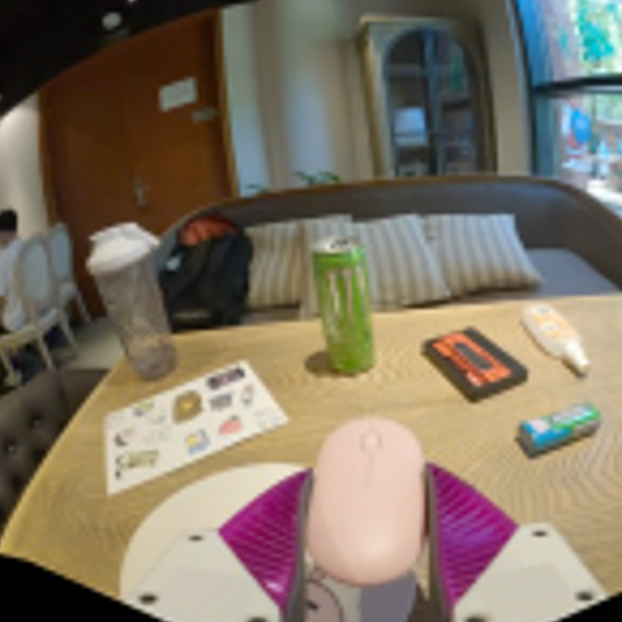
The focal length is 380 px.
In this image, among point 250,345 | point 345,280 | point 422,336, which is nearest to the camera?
point 345,280

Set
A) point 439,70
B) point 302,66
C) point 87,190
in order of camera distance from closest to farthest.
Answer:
1. point 439,70
2. point 302,66
3. point 87,190

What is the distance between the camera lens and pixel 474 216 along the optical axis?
1.277 metres

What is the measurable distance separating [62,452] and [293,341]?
0.367 m

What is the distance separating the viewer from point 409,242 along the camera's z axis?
1.188 m

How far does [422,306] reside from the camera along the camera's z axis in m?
1.082

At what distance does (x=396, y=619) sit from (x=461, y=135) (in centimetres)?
275.1

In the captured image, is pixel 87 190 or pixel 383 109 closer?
pixel 383 109

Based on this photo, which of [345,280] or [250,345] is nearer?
[345,280]

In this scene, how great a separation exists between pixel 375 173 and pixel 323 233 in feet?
5.005

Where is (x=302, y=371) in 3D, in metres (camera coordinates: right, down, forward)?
(-0.011, 0.073, 0.459)

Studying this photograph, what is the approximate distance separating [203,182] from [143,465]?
111.07 inches

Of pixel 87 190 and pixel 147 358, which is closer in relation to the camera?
pixel 147 358

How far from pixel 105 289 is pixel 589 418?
561 mm

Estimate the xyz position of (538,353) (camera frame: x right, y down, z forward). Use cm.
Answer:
(27.6, 5.1, 39.7)

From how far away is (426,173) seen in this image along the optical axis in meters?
2.372

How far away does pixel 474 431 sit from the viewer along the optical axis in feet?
1.022

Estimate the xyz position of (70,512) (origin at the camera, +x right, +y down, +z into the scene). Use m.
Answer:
(-0.260, 0.200, 0.282)

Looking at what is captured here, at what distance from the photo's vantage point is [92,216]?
284.3 cm

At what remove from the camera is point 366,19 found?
6.343 ft

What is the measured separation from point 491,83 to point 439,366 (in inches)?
96.75

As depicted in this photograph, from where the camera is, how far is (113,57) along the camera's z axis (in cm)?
232.3

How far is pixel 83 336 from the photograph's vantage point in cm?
281.5
